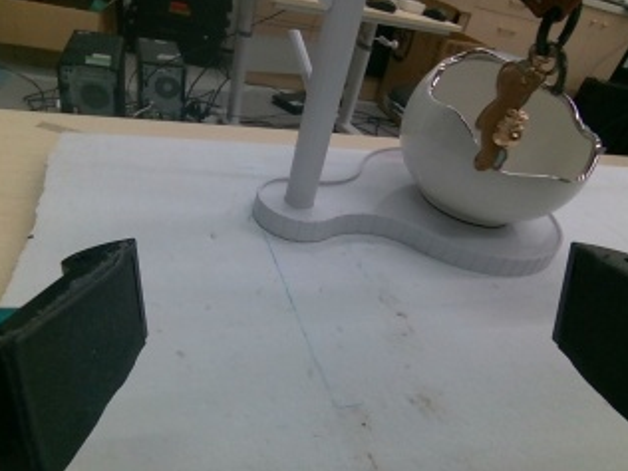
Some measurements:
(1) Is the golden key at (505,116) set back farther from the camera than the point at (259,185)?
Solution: no
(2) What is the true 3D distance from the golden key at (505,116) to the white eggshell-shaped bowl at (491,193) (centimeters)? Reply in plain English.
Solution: Taking depth into account, the golden key at (505,116) and the white eggshell-shaped bowl at (491,193) are 5.3 centimeters apart.
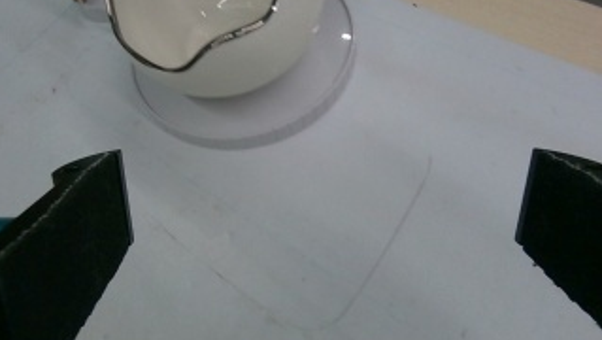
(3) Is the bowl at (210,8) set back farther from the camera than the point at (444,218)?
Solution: yes
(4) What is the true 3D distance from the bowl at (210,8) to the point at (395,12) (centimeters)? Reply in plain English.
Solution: Taking depth into account, the bowl at (210,8) and the point at (395,12) are 13.9 centimeters apart.
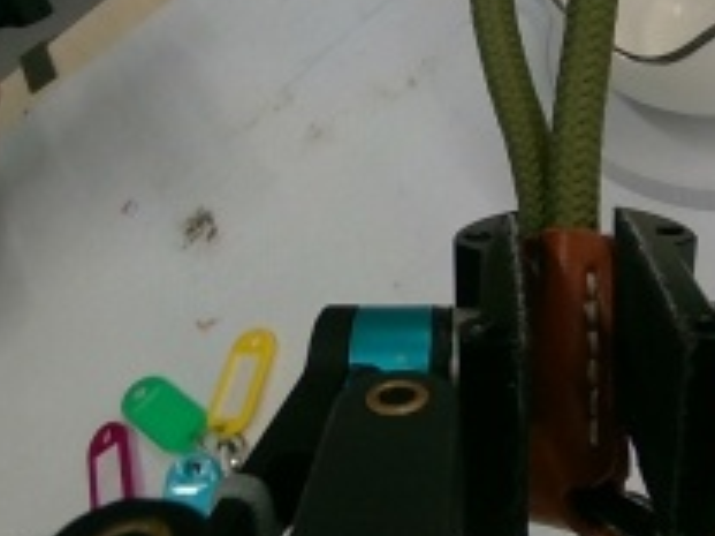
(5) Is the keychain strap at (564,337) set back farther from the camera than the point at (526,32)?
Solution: no
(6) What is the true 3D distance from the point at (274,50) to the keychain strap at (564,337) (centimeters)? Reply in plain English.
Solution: Taking depth into account, the point at (274,50) and the keychain strap at (564,337) are 36.9 centimeters apart.
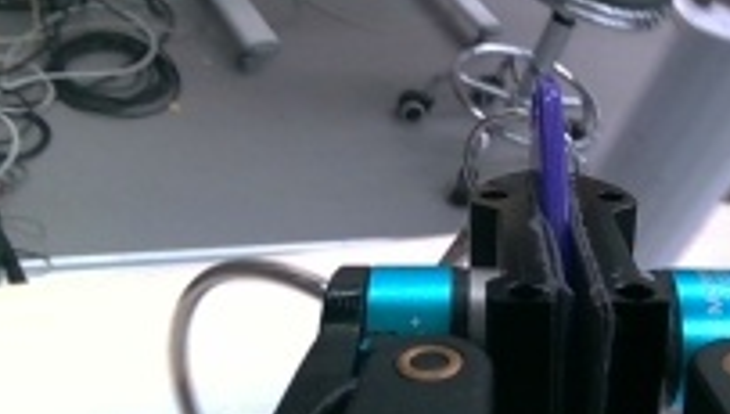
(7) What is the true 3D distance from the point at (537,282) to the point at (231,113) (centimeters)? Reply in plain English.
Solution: Taking depth into account, the point at (537,282) and the point at (231,113) are 143.8 centimeters apart.
